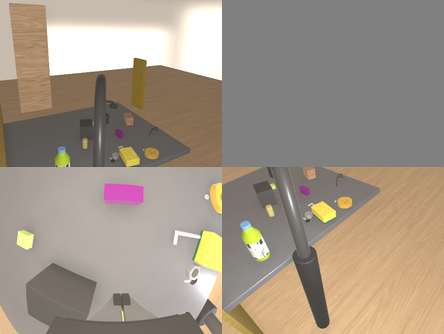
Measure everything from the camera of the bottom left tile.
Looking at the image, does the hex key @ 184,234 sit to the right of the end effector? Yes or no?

Yes

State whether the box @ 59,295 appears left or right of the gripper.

Left

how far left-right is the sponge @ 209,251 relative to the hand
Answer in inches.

Right by 6.6 in

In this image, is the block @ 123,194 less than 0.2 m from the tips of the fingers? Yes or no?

Yes

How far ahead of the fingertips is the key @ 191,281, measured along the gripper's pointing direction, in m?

0.077 m

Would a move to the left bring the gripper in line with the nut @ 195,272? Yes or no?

No

